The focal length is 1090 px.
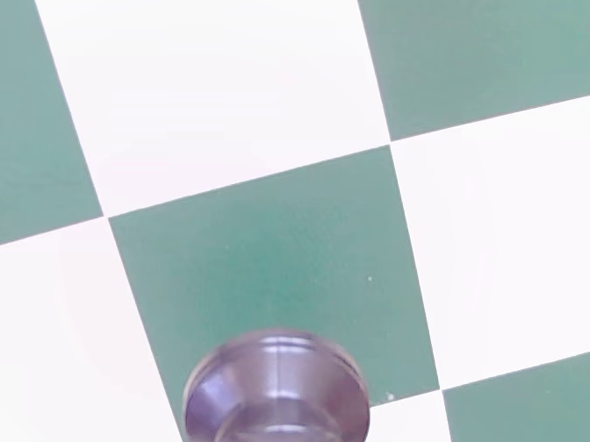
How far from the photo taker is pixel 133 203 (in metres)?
0.135

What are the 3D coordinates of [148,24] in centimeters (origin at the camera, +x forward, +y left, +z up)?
(12.8, 1.7, 2.4)

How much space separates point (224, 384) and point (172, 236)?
2.7 centimetres

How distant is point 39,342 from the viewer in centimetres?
14.1

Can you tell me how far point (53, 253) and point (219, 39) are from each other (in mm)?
35

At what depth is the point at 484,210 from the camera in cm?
14.0

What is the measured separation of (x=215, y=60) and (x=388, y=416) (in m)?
0.056

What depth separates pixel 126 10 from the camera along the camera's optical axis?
0.127 m

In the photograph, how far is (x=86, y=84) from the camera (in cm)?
12.9

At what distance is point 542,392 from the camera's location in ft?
0.497

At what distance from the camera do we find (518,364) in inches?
5.89

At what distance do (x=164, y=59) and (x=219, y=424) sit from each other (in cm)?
4.4

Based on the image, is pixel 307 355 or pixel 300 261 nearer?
pixel 307 355

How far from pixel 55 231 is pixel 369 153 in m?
0.041

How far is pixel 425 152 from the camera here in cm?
13.7

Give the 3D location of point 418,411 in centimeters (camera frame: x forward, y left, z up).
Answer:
(15.1, -1.8, -2.7)

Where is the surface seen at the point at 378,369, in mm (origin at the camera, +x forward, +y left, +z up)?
(148, -12, -20)

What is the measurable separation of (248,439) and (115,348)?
3.6cm

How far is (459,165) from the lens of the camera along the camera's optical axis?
13.8cm

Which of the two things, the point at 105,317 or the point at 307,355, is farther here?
the point at 105,317

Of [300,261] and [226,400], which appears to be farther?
[300,261]
